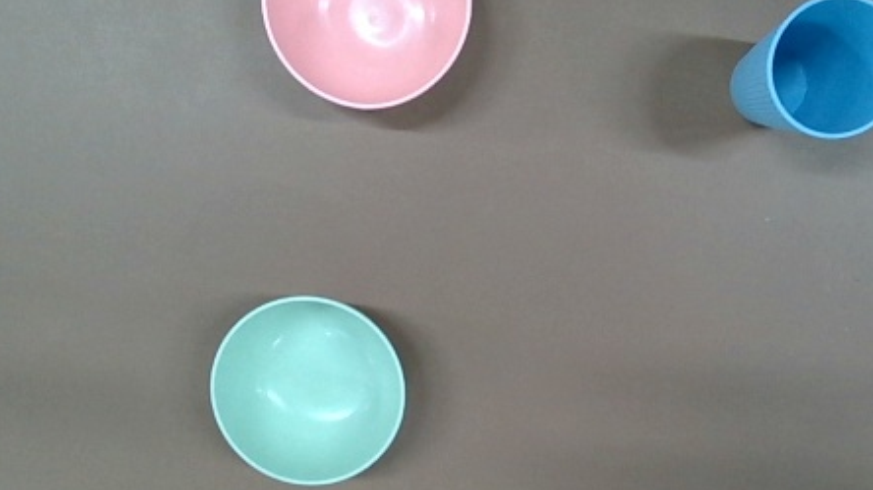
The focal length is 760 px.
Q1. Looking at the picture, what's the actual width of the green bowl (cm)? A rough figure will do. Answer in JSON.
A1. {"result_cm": 14}

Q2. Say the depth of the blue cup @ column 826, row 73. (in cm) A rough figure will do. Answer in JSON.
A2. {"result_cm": 52}

